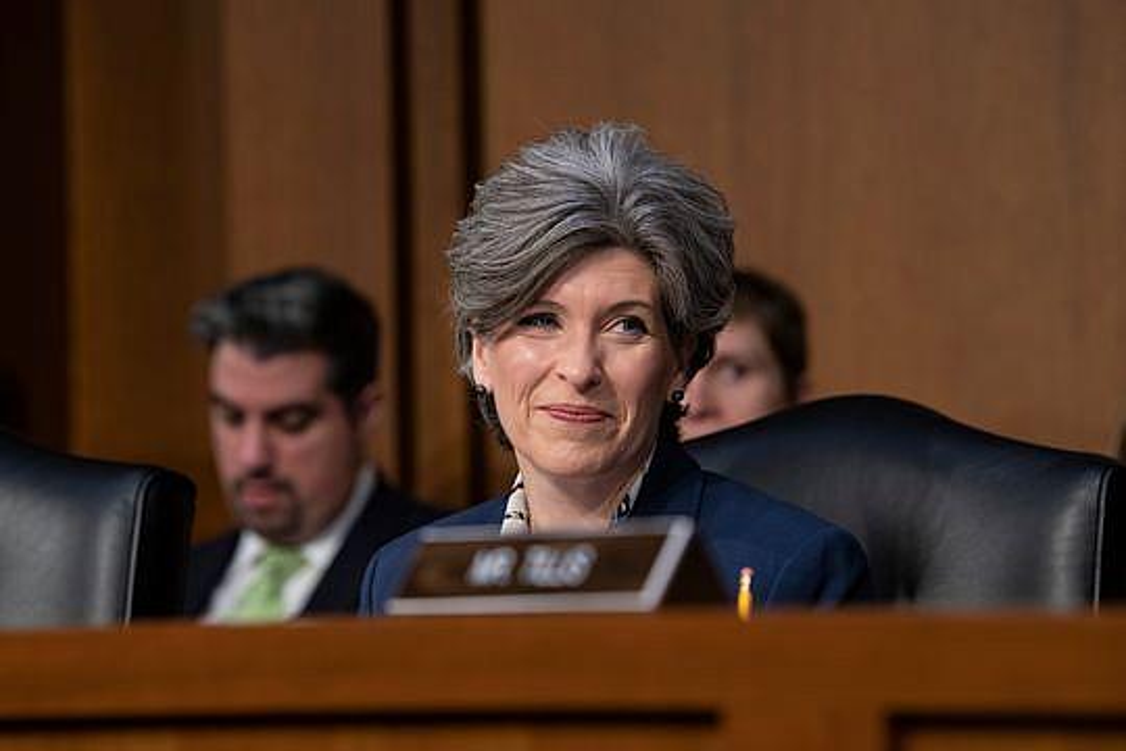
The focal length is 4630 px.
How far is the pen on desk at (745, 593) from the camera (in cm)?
447.4
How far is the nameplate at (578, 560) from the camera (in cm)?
287.5
